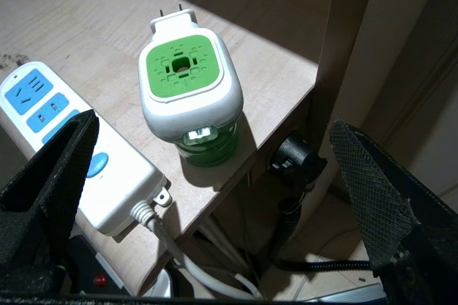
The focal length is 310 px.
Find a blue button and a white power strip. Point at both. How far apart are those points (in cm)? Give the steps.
Blue button: pixel (99, 161), depth ≈ 20.9 cm
White power strip: pixel (38, 100), depth ≈ 24.7 cm
Difference in the image plane ≈ 7.7 cm
Depth difference = 24.7 - 20.9 = 3.8 cm
Straight-line distance = √(difference in the image plane² + depth difference²) = √(7.7² + 3.8²) = 8.6 cm
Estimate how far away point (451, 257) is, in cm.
6.4
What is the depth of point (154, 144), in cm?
24.5
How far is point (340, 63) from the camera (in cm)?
19.3
